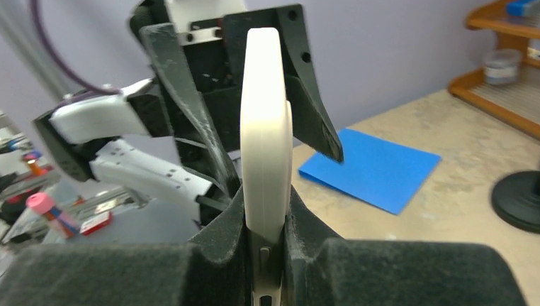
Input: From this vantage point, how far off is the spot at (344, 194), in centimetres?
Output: Around 57.4 cm.
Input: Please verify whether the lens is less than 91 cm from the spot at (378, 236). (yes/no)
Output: yes
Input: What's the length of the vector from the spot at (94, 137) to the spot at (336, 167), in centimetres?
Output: About 43.1 cm.
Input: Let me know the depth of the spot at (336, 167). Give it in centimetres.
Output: 62.0 cm.
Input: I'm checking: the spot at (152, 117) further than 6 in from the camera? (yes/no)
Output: yes
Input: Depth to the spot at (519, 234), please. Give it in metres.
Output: Depth: 0.404 m.
